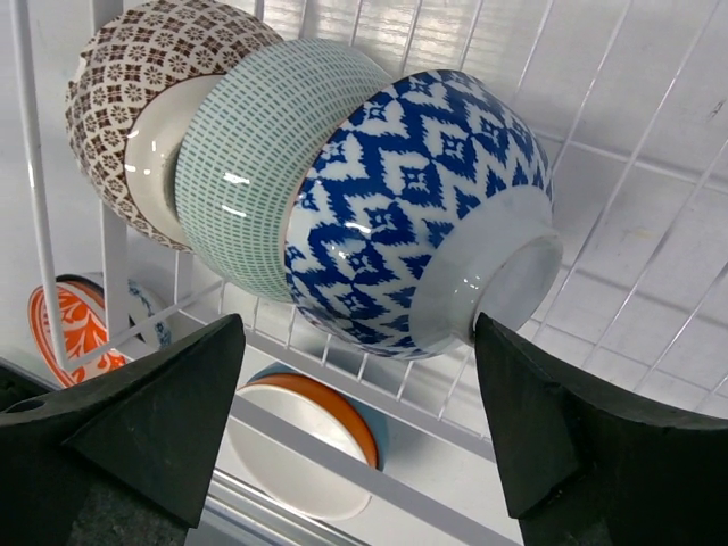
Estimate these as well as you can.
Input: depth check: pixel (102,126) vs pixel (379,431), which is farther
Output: Pixel (379,431).
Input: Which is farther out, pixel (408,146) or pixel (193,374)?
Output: Pixel (408,146).
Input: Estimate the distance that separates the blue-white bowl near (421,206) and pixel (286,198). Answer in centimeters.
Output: Around 4.6 cm.
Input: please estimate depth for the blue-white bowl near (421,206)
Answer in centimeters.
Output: Around 13.0 cm.
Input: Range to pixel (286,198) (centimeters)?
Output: Around 14.6 cm.
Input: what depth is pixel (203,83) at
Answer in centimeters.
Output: Around 16.0 cm.
